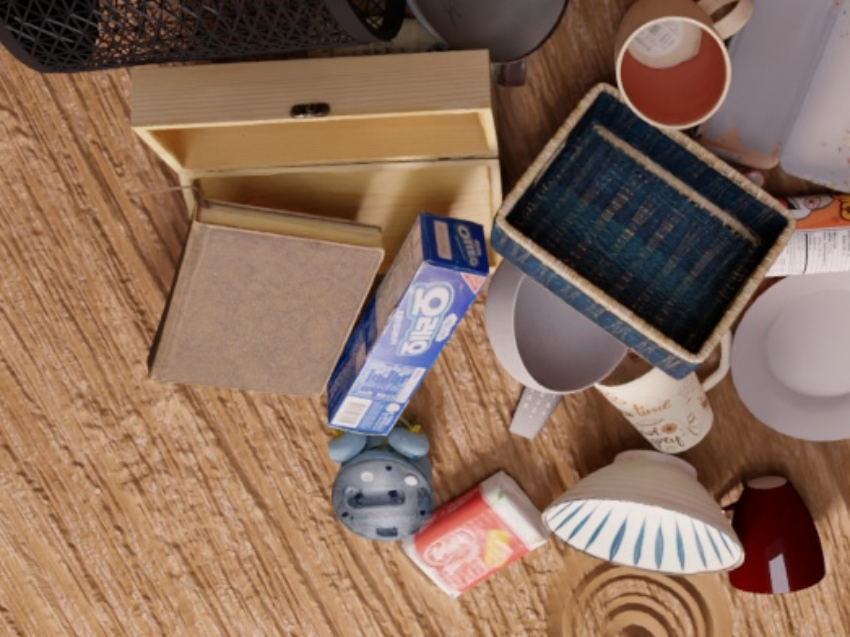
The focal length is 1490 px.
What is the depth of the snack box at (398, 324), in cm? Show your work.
Edge pixels: (469, 220), (346, 430)
Physical span ≈ 19.4 cm
Span in pixels = √((469 − 346)² + (430 − 220)²) = 243 px
Depth = focal length × physical span ÷ span in pixels = 1490 × 19.4 ÷ 243 = 119.0 cm
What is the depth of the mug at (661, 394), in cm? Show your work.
Edge pixels: (595, 385), (719, 384)
Physical span ≈ 10.5 cm
Span in pixels = √((719 − 595)² + (385 − 384)²) = 124 px
Depth = focal length × physical span ÷ span in pixels = 1490 × 10.5 ÷ 124 = 126.2 cm
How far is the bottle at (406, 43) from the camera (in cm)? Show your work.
Edge pixels: (313, 54), (524, 85)
Physical span ≈ 16.1 cm
Span in pixels = √((524 − 313)² + (85 − 54)²) = 213 px
Depth = focal length × physical span ÷ span in pixels = 1490 × 16.1 ÷ 213 = 112.6 cm
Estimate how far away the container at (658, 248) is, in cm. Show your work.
Edge pixels: (535, 159), (745, 308)
Physical span ≈ 19.4 cm
Span in pixels = √((745 − 535)² + (308 − 159)²) = 257 px
Depth = focal length × physical span ÷ span in pixels = 1490 × 19.4 ÷ 257 = 112.5 cm
